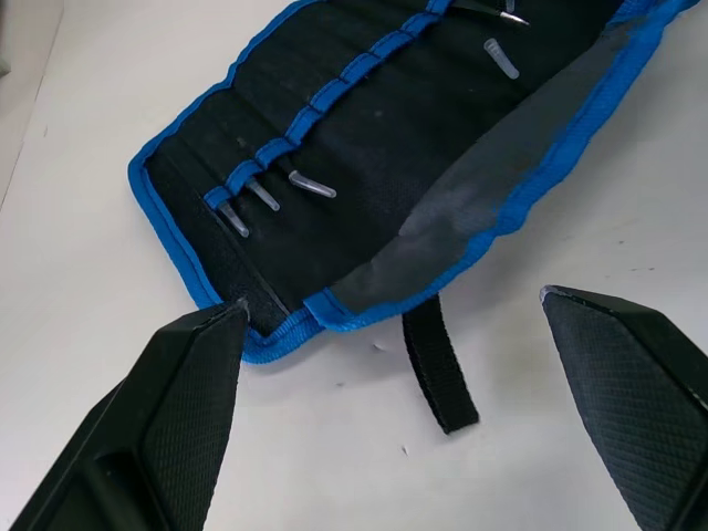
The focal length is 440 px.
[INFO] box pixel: box not found
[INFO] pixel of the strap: (441, 368)
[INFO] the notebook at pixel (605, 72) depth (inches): not in this picture
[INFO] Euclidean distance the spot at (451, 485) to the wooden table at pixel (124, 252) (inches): wooden table not found
